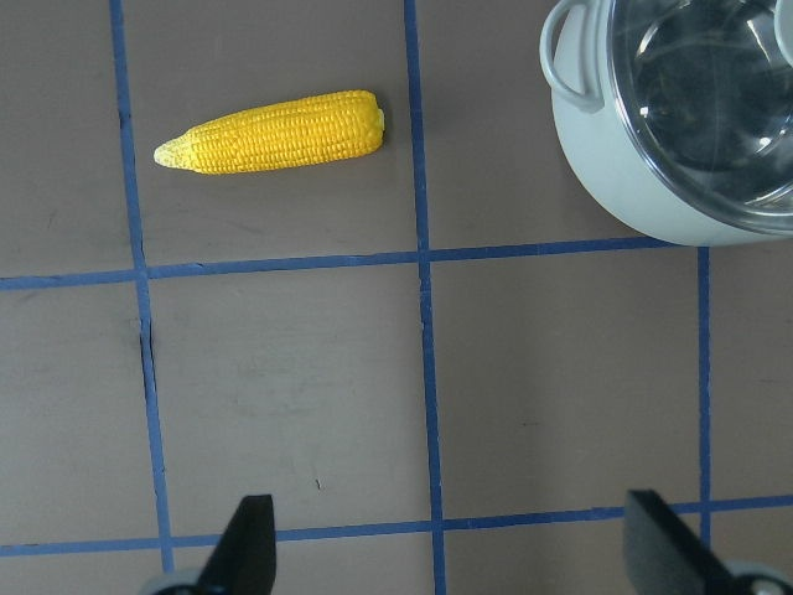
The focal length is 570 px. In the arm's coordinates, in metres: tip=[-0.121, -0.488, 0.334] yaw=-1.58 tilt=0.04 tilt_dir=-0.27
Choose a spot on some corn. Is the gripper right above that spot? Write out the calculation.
Corn: pixel (331, 127)
Going straight down, the gripper lands at: (411, 338)
Offset right in the image: about -0.061 m
Offset up in the image: about 0.168 m
Image right, in the arm's axes = (cos(yaw), sin(yaw)) = (cos(-1.58), sin(-1.58)) = (-0.009, -1.000)
Image up, in the arm's axes = (-sin(yaw), cos(yaw)) = (1.000, -0.009)
Move = offset right * image right + offset up * image up = -0.061 * (-0.009, -1.000) + 0.168 * (1.000, -0.009) = (0.169, 0.059) m
Target = tip + move = (-0.121, -0.488) + (0.169, 0.059) = (0.048, -0.429) m
Length of the move = sqrt(0.169^2 + 0.059^2) = 0.179 m
Lined up (within 0.02 m)? 0.179 >= 0.02, so no
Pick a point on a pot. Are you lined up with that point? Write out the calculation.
Pot: pixel (673, 89)
Going straight down, the gripper lands at: (411, 338)
Offset right in the image: about 0.199 m
Offset up in the image: about 0.194 m
Image right, in the arm's axes = (cos(yaw), sin(yaw)) = (cos(-1.58), sin(-1.58)) = (-0.009, -1.000)
Image up, in the arm's axes = (-sin(yaw), cos(yaw)) = (1.000, -0.009)
Move = offset right * image right + offset up * image up = 0.199 * (-0.009, -1.000) + 0.194 * (1.000, -0.009) = (0.192, -0.201) m
Target = tip + move = (-0.121, -0.488) + (0.192, -0.201) = (0.071, -0.689) m
Length of the move = sqrt(0.192^2 + (-0.201)^2) = 0.278 m
Lined up (within 0.02 m)? 0.278 >= 0.02, so no
